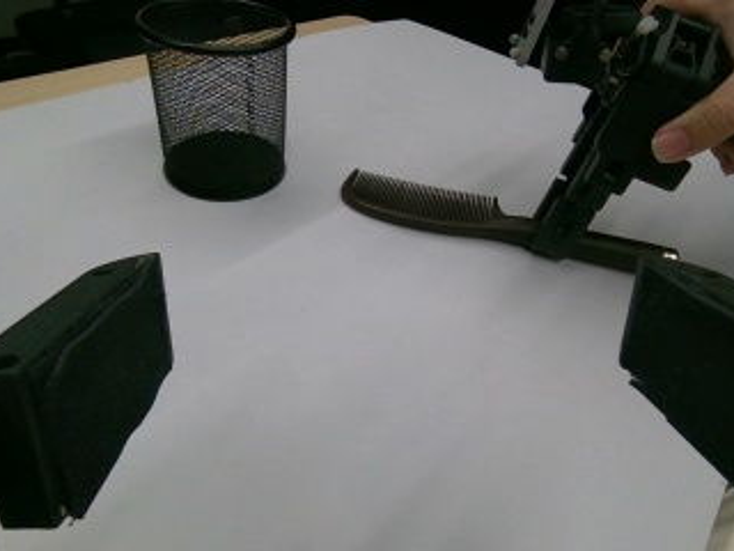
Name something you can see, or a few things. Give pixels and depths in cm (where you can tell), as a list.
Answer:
- mesh cup [219, 97]
- comb [427, 210]: 33.3 cm

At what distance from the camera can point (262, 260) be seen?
0.941ft

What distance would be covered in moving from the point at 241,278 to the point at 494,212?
173mm

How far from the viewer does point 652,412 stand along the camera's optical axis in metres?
0.24

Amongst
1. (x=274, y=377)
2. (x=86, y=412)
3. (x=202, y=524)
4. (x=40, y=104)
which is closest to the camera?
(x=86, y=412)

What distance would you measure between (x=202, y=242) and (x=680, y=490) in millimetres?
269

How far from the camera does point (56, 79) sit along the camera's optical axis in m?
0.46

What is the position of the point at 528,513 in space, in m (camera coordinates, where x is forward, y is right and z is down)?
(0.199, 0.065, 0.095)

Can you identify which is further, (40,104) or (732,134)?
(40,104)

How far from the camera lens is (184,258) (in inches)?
11.02

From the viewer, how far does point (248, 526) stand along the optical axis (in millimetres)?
182

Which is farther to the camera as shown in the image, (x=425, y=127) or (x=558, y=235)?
(x=425, y=127)

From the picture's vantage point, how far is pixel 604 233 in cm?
35.0

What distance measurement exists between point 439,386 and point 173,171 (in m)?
0.21

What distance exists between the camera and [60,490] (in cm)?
6.7

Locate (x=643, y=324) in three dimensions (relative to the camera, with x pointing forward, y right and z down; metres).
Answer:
(0.089, 0.050, 0.009)

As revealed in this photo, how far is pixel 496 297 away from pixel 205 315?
0.16m

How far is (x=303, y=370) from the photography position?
23.5 cm
